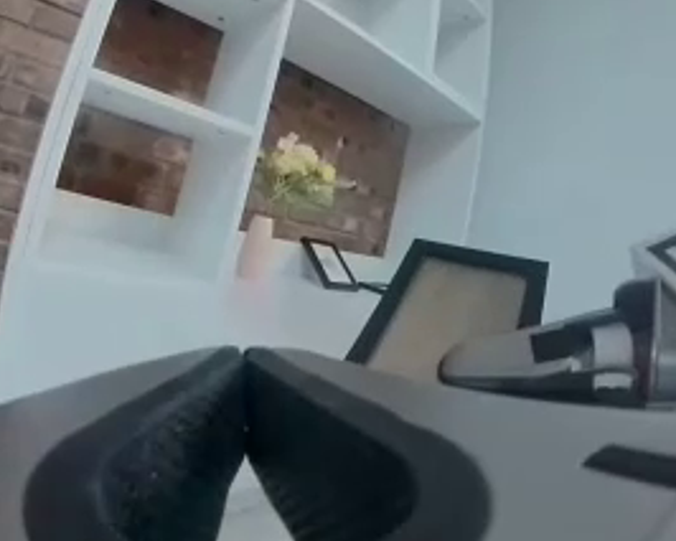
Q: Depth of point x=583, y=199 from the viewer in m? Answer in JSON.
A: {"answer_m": 1.096}
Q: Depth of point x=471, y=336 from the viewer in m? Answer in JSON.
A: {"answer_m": 0.268}
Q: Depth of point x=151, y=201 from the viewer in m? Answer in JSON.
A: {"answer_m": 0.722}
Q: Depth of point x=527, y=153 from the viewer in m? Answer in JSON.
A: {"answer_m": 1.205}
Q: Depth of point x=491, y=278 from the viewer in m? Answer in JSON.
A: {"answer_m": 0.302}
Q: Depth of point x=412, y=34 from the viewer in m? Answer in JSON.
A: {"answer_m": 0.804}
